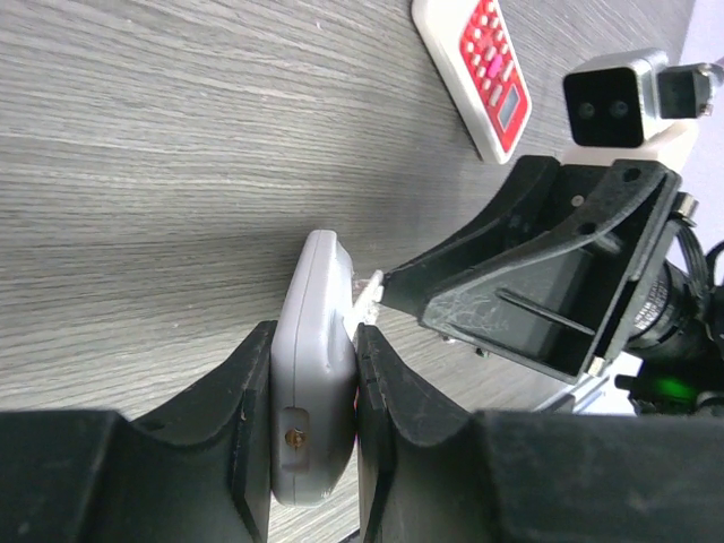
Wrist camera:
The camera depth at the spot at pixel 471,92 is 28.4 centimeters.
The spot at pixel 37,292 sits 14.5 centimeters from the camera.
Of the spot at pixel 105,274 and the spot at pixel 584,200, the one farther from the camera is the spot at pixel 584,200.
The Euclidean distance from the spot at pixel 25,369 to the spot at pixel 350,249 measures 15.5 centimeters.
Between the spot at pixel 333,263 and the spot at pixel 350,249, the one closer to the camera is the spot at pixel 333,263.
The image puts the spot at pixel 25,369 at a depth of 14.7 centimeters.
